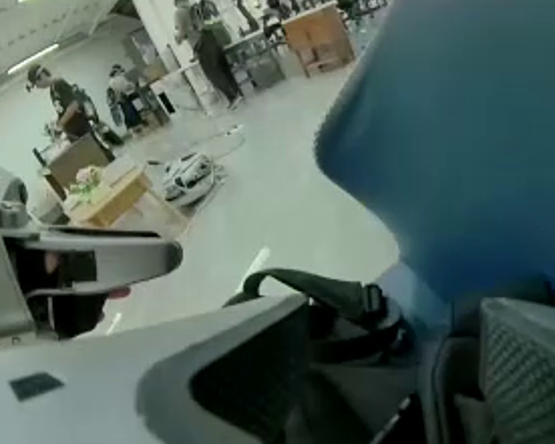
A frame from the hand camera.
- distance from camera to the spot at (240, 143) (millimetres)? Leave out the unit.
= 2765
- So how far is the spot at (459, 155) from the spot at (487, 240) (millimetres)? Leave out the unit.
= 80
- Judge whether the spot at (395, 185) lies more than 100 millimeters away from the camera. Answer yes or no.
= Yes
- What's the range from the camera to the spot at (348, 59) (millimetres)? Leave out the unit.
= 3214
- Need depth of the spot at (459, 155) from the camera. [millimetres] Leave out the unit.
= 204
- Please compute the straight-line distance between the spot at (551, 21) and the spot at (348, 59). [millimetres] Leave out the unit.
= 3664
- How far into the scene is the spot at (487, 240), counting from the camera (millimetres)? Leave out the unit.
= 219
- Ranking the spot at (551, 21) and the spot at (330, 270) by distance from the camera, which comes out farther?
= spot at (330, 270)
